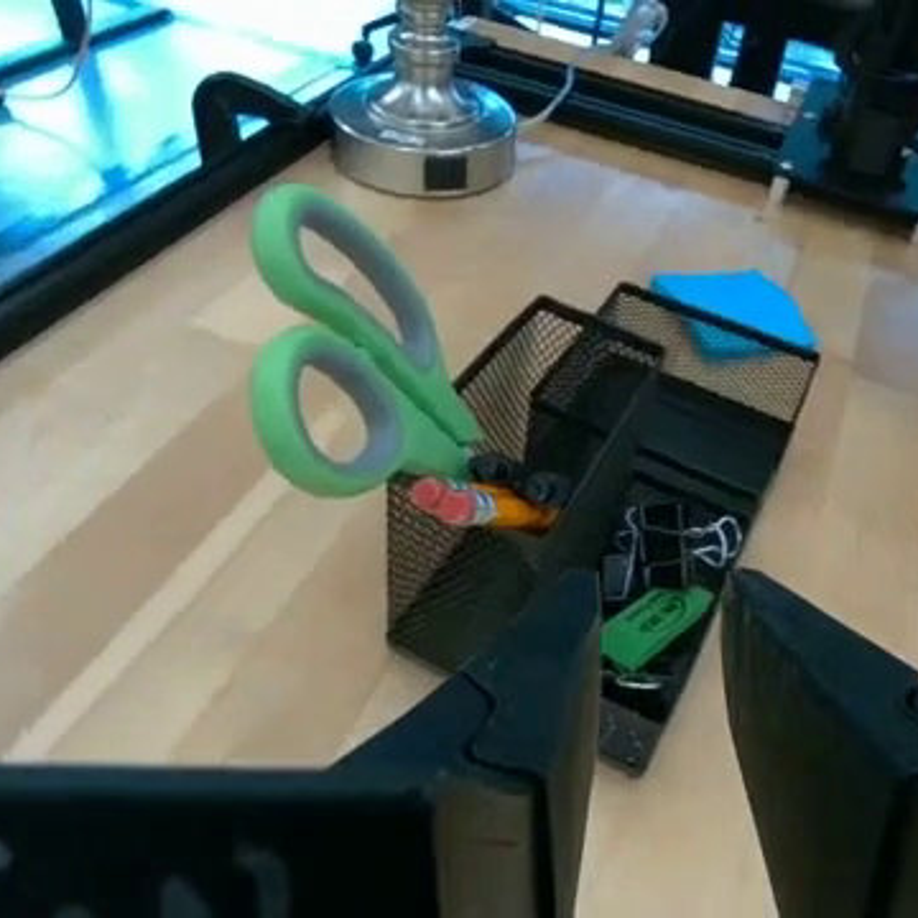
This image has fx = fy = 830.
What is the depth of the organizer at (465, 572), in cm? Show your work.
Physical span ≈ 13.8 cm
Edge pixels: (430, 660), (589, 315)
Apparent span = √((589 - 430)² + (660 - 315)²) = 380 px
Distance from the camera = focal length · physical span / apparent span = 830 · 13.8 / 380 = 30.1 cm
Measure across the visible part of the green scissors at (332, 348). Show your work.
Physical span ≈ 7.1 cm
Edge pixels: (266, 194), (388, 477)
Apparent span = √((388 - 266)² + (477 - 194)²) = 308 px
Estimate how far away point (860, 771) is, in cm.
6.1
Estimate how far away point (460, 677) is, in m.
0.074
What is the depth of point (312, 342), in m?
0.188
